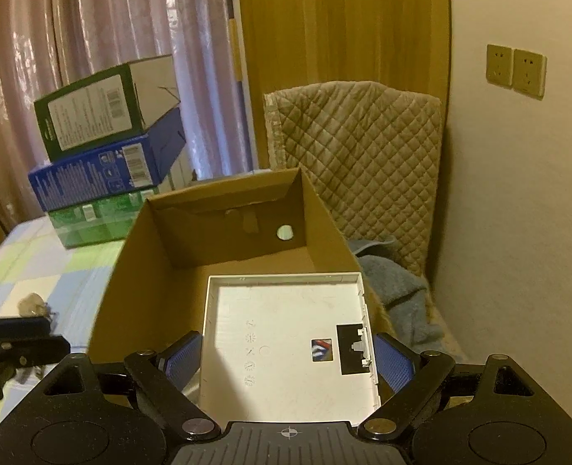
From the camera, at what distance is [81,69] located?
3.630ft

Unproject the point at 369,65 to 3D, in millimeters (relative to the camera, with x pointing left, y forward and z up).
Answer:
(-186, 617, 382)

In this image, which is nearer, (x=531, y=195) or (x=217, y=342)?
(x=217, y=342)

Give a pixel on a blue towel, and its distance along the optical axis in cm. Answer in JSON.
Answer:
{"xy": [397, 294], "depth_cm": 64.2}

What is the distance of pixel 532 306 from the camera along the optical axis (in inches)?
19.02

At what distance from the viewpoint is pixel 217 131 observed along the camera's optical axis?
1496 millimetres

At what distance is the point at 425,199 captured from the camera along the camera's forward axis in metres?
0.726

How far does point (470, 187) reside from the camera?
2.210 feet

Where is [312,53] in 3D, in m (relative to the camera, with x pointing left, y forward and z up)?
(-0.055, 0.589, 0.387)

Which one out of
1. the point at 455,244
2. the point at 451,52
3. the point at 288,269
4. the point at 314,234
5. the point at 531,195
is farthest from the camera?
the point at 455,244

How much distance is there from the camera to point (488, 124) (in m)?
0.559

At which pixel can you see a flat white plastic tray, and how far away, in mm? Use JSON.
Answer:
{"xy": [289, 331], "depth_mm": 141}

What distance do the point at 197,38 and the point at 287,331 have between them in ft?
4.825

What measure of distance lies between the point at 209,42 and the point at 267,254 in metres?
1.245

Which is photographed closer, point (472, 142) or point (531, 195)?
point (531, 195)

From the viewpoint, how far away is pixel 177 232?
41.1 centimetres

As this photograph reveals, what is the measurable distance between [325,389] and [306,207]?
29.7 cm

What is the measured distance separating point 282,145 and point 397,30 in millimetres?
393

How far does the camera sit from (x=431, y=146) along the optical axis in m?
0.665
